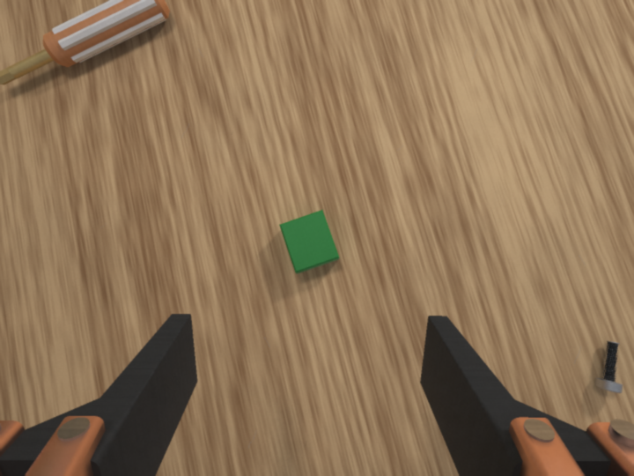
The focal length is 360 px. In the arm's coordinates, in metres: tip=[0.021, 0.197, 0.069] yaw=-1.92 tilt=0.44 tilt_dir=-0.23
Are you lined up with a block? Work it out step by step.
Block: at (309, 241)
Spot straight below the gripper: (319, 319)
Error right in the picture ≈ -0.005 m
Error up in the picture ≈ 0.043 m
Picture right, in the arm's axes = (cos(yaw), sin(yaw)) = (cos(-1.92), sin(-1.92)) = (-0.342, -0.940)
Picture up, in the arm's axes = (-sin(yaw), cos(yaw)) = (0.940, -0.342)
Move = error right × picture right + error up × picture up = -0.005 × (-0.342, -0.940) + 0.043 × (0.940, -0.342) = (0.042, -0.010) m
Target = tip + move = (0.021, 0.197) + (0.042, -0.010) = (0.063, 0.187) m
Distance to move = √(0.042² + (-0.010)²) = 0.043 m
Lined up (within 0.02 m)? 0.043 ≥ 0.02, so no
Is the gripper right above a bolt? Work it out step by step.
Bolt: at (609, 370)
Spot straight below the gripper: (319, 319)
Error right in the picture ≈ 0.153 m
Error up in the picture ≈ -0.024 m
Picture right, in the arm's axes = (cos(yaw), sin(yaw)) = (cos(-1.92), sin(-1.92)) = (-0.342, -0.940)
Picture up, in the arm's axes = (-sin(yaw), cos(yaw)) = (0.940, -0.342)
Move = error right × picture right + error up × picture up = 0.153 × (-0.342, -0.940) + (-0.024) × (0.940, -0.342) = (-0.075, -0.136) m
Target = tip + move = (0.021, 0.197) + (-0.075, -0.136) = (-0.054, 0.061) m
Distance to move = √((-0.075)² + (-0.136)²) = 0.155 m
Lined up (within 0.02 m)? 0.155 ≥ 0.02, so no
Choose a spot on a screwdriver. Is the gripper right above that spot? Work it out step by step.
Screwdriver: at (91, 34)
Spot straight below the gripper: (319, 319)
Error right in the picture ≈ -0.137 m
Error up in the picture ≈ 0.166 m
Picture right, in the arm's axes = (cos(yaw), sin(yaw)) = (cos(-1.92), sin(-1.92)) = (-0.342, -0.940)
Picture up, in the arm's axes = (-sin(yaw), cos(yaw)) = (0.940, -0.342)
Move = error right × picture right + error up × picture up = -0.137 × (-0.342, -0.940) + 0.166 × (0.940, -0.342) = (0.203, 0.072) m
Target = tip + move = (0.021, 0.197) + (0.203, 0.072) = (0.224, 0.269) m
Distance to move = √(0.203² + 0.072²) = 0.215 m
Lined up (within 0.02 m)? 0.215 ≥ 0.02, so no
